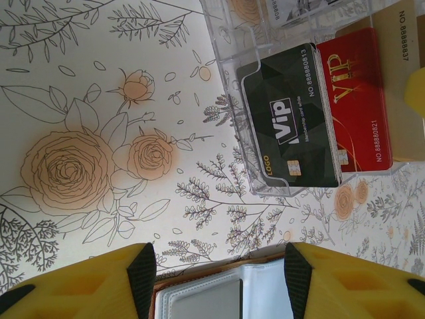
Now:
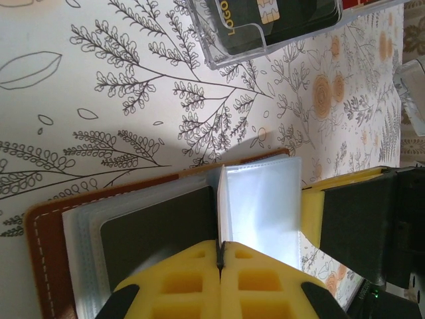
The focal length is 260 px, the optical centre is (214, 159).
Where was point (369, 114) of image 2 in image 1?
[397, 210]
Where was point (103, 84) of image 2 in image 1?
[187, 213]
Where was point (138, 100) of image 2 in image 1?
[205, 220]
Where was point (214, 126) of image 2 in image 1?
[250, 233]
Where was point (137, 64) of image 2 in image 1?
[207, 198]
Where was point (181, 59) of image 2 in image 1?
[234, 191]
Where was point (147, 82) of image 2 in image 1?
[211, 208]
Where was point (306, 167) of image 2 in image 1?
hidden
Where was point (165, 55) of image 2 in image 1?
[224, 190]
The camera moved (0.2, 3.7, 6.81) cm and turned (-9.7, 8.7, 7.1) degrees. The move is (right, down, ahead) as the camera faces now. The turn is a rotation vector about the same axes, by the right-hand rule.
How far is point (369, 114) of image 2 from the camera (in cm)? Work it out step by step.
Same point in image 1: (397, 210)
Lens distortion: small
Corrected for the turn = (397, 210) rotated by (9.7, -8.7, -7.1) degrees = (343, 145)
Disparity in y = 145 - 114 = 31 px
Pixels from centre = 145 - 159 = -14 px
Depth = (focal length * move down - pixels from centre * move ahead) / disparity = (260 * 3.7 - (-14) * 6.81) / 31 = (962 - (-95.34)) / 31 = 1057.34 / 31 = 34.1 cm
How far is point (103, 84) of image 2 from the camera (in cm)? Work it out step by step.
Same point in image 1: (187, 213)
Lens distortion: small
Corrected for the turn = (187, 213) rotated by (9.7, -8.7, -7.1) degrees = (151, 174)
Disparity in y = 174 - 84 = 90 px
Pixels from centre = 174 - 159 = 15 px
Depth = (focal length * move down - pixels from centre * move ahead) / disparity = (260 * 3.7 - 15 * 6.81) / 90 = (962 - 102.15) / 90 = 859.85 / 90 = 9.6 cm
